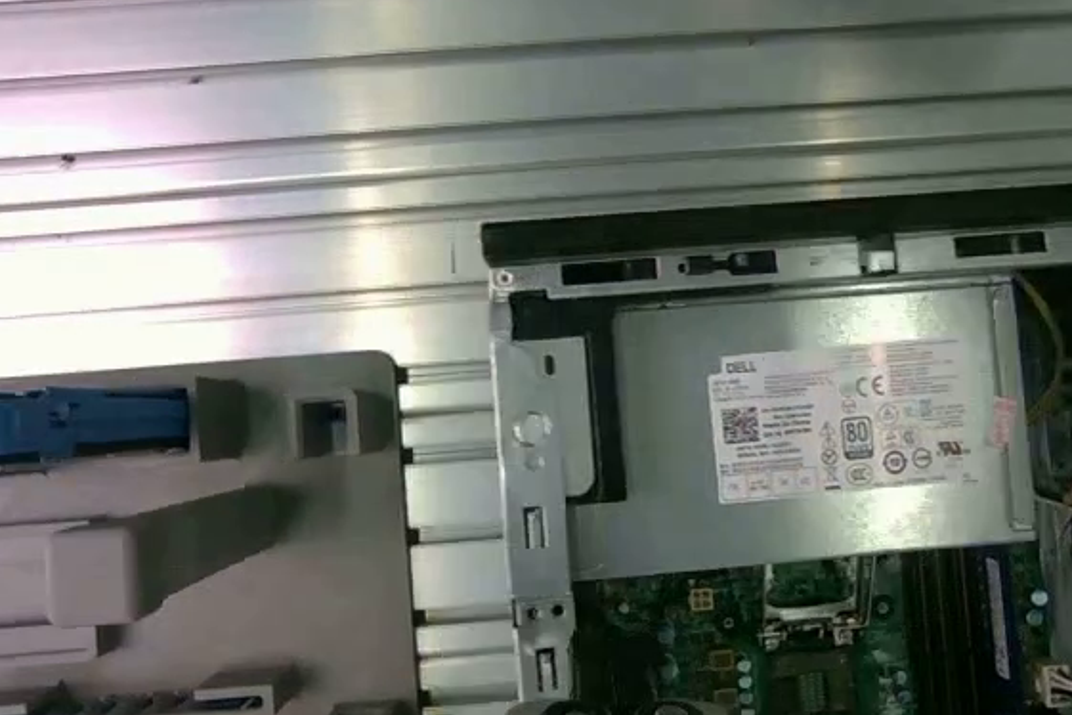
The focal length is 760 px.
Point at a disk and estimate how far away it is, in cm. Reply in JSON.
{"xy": [67, 421], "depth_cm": 24.7}
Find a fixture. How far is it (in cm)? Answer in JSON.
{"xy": [184, 557], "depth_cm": 26.5}
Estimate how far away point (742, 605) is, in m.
0.358
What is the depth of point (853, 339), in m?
0.221
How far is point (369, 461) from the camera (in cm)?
36.9
